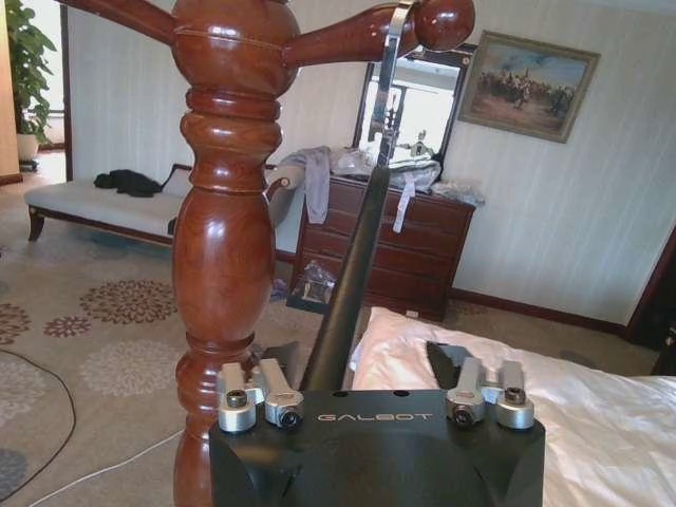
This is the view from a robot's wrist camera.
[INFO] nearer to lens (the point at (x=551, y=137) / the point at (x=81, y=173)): the point at (x=551, y=137)
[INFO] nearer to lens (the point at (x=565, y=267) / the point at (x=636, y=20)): the point at (x=636, y=20)
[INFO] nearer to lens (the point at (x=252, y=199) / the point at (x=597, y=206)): the point at (x=252, y=199)
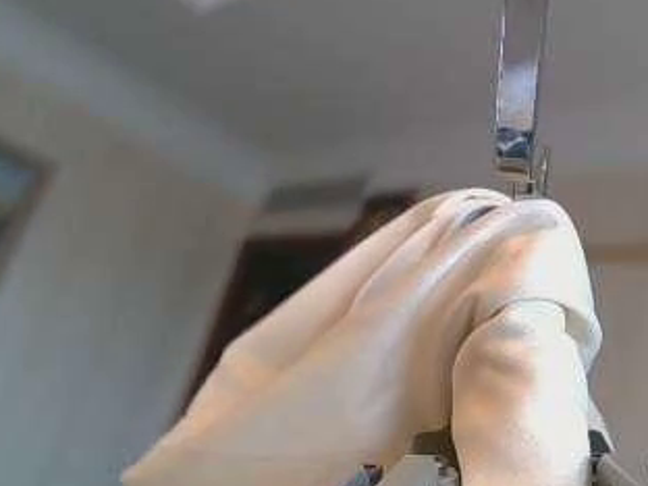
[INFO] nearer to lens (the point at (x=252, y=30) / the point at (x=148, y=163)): the point at (x=252, y=30)
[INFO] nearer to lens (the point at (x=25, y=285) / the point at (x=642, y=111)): the point at (x=642, y=111)
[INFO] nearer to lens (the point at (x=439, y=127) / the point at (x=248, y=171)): the point at (x=439, y=127)
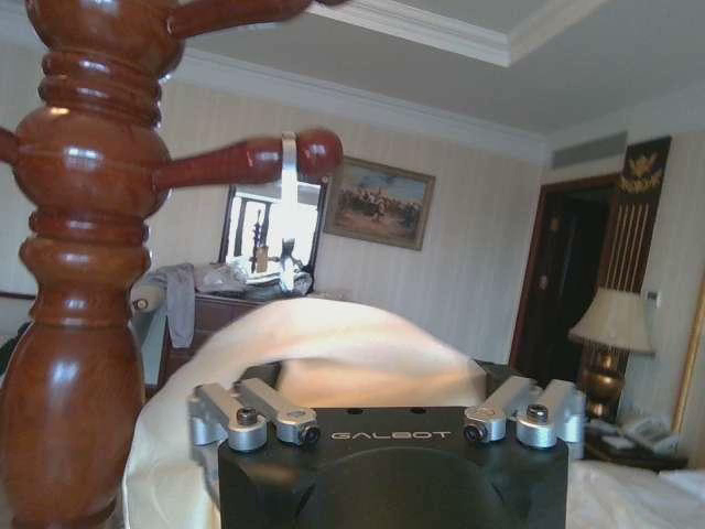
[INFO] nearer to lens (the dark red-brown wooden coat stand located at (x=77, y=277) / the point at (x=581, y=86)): the dark red-brown wooden coat stand located at (x=77, y=277)
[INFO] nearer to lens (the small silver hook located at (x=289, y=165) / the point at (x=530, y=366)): the small silver hook located at (x=289, y=165)
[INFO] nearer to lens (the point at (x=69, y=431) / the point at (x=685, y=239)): the point at (x=69, y=431)
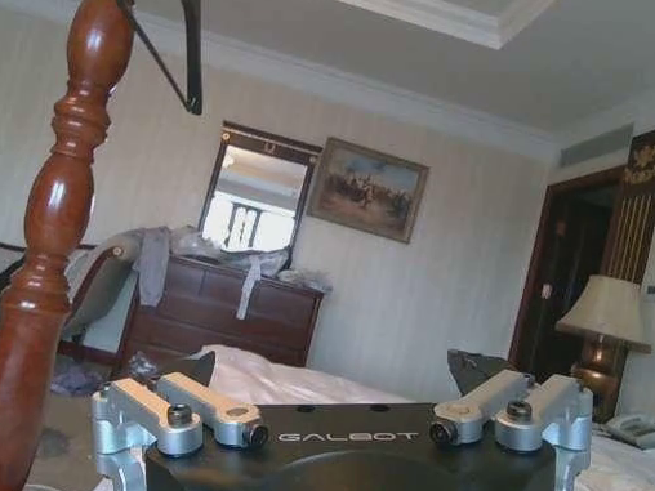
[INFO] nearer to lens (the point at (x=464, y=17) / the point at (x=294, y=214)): the point at (x=464, y=17)
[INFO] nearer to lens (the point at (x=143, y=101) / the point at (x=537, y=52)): the point at (x=537, y=52)
